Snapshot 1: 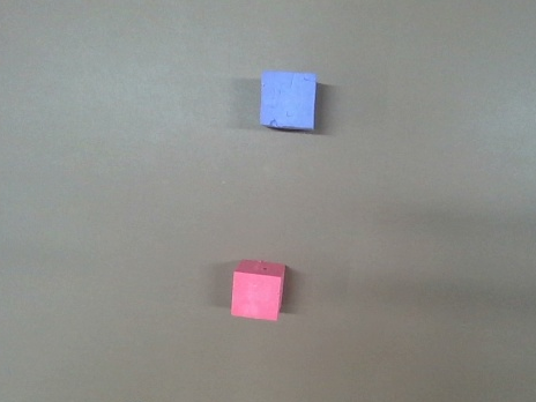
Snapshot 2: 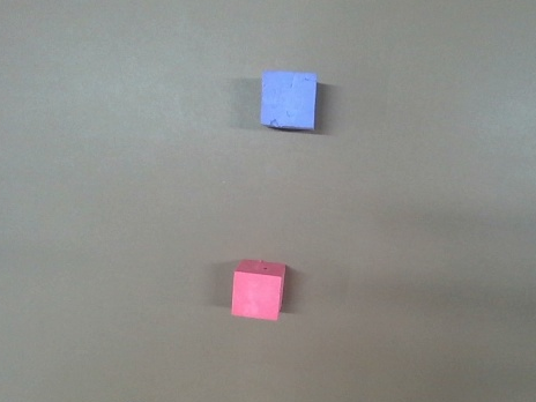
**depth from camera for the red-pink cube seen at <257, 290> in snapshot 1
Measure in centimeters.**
56.4cm.

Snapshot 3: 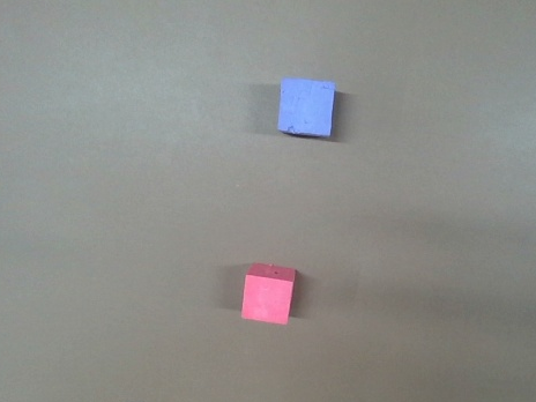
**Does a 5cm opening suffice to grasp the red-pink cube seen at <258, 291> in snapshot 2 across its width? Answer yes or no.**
No.

